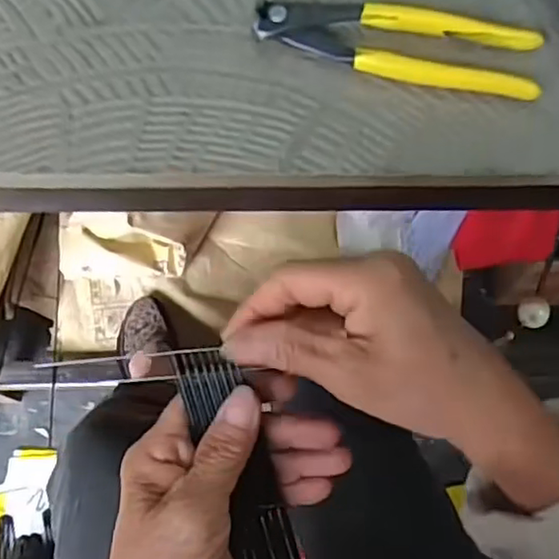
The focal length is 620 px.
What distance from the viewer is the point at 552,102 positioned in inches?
13.97

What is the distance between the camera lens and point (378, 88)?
354mm

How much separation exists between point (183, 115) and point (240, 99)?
33 mm

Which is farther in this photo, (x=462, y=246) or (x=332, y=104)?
(x=462, y=246)

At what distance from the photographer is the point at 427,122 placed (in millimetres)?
350

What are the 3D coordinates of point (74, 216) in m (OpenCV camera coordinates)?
(-0.314, -0.096, 0.985)

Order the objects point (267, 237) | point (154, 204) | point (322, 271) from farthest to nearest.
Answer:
point (267, 237), point (154, 204), point (322, 271)

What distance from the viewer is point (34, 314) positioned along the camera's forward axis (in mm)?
1157

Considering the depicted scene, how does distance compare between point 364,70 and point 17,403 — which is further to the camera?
point 17,403

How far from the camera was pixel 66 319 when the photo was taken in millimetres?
1038

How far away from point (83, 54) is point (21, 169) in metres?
0.080

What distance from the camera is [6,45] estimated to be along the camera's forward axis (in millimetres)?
369

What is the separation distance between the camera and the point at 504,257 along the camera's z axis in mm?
813

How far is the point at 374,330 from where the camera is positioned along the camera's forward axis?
234mm

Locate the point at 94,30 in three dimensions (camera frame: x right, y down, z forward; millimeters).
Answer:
(-106, -144, 374)

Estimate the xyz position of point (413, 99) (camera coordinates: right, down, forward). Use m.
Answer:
(0.077, -0.103, 0.354)

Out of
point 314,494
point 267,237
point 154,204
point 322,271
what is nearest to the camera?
point 322,271

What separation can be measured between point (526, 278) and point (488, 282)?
0.426ft

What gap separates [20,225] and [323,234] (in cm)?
48.1

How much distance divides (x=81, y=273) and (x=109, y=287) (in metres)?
0.060

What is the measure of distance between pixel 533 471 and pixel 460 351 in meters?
0.057

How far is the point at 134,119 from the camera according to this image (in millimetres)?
349

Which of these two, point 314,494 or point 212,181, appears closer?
point 314,494
